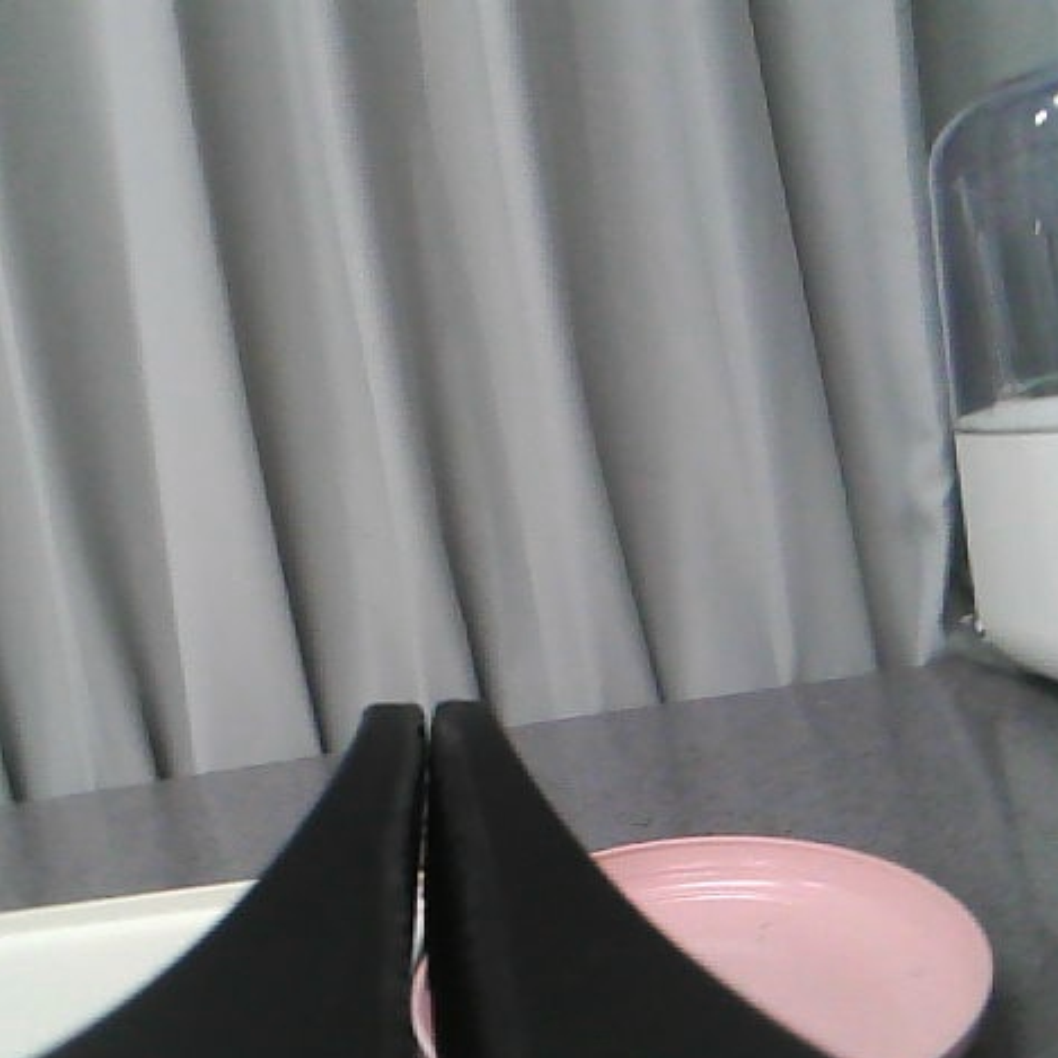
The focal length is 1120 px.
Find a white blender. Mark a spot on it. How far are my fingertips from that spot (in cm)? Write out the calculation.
Where the fingertips would meet: at (430, 783), depth ~ 12.0 cm
White blender: at (1041, 168), depth ~ 66.5 cm
Ahead = object depth - fingertip depth = 66.5 - 12.0 = 54.5 cm
Right of the fingertips ~ 36.0 cm
Down from the fingertips ~ -22.9 cm
Total distance = sqrt(ahead**2 + right**2 + down**2) = sqrt(54.5**2 + 36.0**2 + (-22.9)**2) = 69.2 cm
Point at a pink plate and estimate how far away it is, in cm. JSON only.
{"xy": [833, 937], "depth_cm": 42.6}
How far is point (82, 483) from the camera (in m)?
0.847
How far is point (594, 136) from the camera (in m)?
0.797
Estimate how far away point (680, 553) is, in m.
0.821
